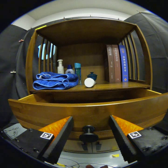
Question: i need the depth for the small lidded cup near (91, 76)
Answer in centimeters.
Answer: Roughly 47.5 cm

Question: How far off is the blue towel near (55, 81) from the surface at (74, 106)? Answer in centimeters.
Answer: Roughly 18.3 cm

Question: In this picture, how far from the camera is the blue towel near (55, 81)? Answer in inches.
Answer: Roughly 11.2 in

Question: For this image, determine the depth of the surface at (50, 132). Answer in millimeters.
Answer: Roughly 78 mm

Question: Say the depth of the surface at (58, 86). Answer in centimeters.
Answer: Roughly 27.9 cm

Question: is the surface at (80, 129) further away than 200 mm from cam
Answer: No

